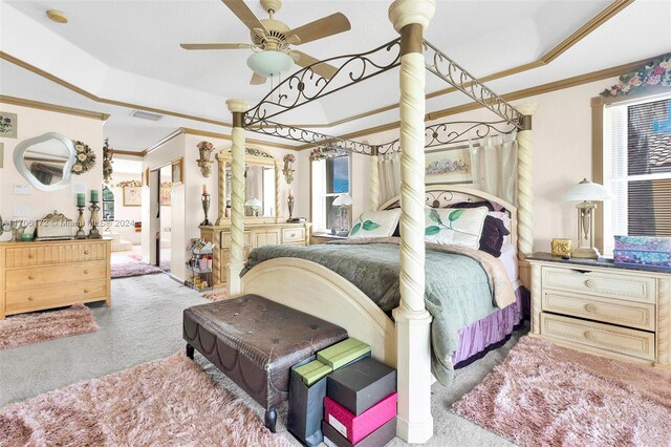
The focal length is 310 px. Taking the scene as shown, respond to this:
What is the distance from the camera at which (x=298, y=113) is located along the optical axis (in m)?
4.62

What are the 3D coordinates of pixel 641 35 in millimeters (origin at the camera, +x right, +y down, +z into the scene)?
(2150, -1324, 2182)

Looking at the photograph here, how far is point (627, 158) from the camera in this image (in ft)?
8.70

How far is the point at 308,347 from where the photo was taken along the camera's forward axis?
1.65m

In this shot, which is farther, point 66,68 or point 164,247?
point 164,247

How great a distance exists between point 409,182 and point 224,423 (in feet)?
5.16

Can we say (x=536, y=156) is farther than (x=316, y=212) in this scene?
No

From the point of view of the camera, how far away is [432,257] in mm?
2320

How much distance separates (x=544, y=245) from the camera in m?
3.04

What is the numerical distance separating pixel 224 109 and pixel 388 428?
4144 millimetres

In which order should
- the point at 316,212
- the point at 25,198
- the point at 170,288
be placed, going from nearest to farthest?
the point at 25,198 < the point at 170,288 < the point at 316,212

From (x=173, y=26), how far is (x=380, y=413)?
10.5 ft

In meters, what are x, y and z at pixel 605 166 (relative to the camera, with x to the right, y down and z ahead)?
(2.37, -0.50, 2.72)

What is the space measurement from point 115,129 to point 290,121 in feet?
8.89

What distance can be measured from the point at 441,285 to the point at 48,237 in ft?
14.1

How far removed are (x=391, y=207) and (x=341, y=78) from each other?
5.57 ft

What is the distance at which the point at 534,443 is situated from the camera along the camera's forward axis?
1474mm

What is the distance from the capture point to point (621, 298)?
7.37 feet

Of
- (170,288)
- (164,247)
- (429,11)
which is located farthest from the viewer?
(164,247)

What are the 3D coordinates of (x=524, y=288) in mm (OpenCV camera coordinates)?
(1814, 618, 2973)

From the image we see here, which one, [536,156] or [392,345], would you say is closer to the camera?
[392,345]

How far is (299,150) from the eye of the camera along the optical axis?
5875mm

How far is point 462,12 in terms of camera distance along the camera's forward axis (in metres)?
2.43
